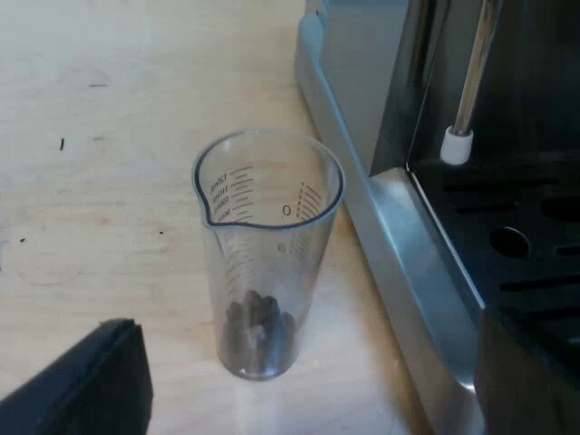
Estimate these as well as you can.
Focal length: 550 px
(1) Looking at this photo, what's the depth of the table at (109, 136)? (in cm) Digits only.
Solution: 36.7
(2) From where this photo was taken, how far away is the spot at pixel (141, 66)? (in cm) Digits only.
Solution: 42.8
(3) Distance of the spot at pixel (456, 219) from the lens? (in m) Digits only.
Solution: 0.264
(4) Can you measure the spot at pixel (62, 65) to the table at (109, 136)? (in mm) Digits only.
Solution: 97
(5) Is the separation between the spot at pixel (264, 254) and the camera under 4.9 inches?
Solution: No.
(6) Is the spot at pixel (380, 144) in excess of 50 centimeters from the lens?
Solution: No.
